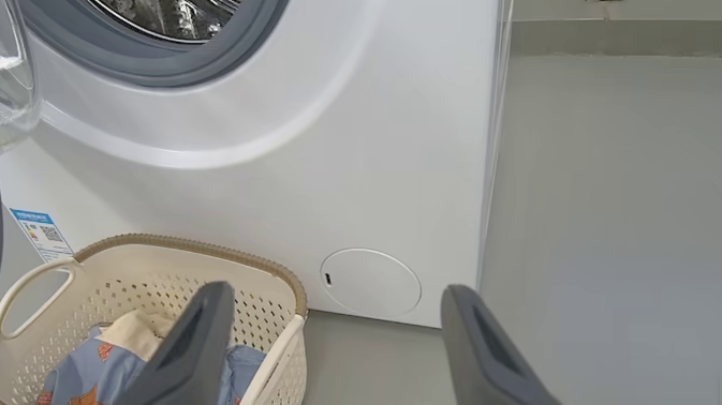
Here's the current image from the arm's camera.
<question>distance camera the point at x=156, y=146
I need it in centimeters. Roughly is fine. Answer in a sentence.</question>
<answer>Seen from the camera, the point at x=156, y=146 lies at a depth of 52 cm.</answer>
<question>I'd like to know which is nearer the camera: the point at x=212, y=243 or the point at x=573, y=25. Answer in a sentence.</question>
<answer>The nearer to the camera, of the point at x=212, y=243 and the point at x=573, y=25, is the point at x=212, y=243.</answer>
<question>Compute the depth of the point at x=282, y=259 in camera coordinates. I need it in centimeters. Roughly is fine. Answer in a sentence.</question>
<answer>The point at x=282, y=259 is at a depth of 56 cm.</answer>
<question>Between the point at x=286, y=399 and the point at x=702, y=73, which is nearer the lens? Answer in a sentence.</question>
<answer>For the point at x=702, y=73 versus the point at x=286, y=399, closer to the camera is the point at x=286, y=399.</answer>
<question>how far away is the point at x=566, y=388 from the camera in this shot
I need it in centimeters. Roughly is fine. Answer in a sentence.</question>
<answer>Looking through the camera, the point at x=566, y=388 is about 52 cm away.</answer>
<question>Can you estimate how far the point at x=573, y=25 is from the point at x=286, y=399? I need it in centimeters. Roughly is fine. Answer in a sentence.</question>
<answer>The point at x=286, y=399 and the point at x=573, y=25 are 90 cm apart.</answer>
